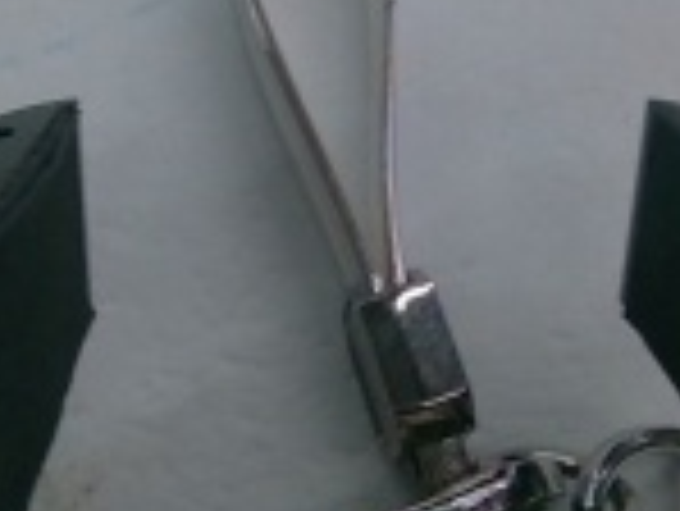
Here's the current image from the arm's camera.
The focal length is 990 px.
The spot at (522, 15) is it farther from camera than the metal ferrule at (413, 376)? yes
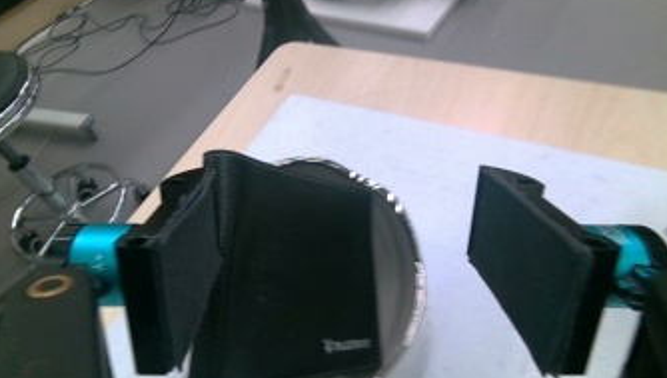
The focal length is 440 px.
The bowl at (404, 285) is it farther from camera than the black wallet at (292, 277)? yes
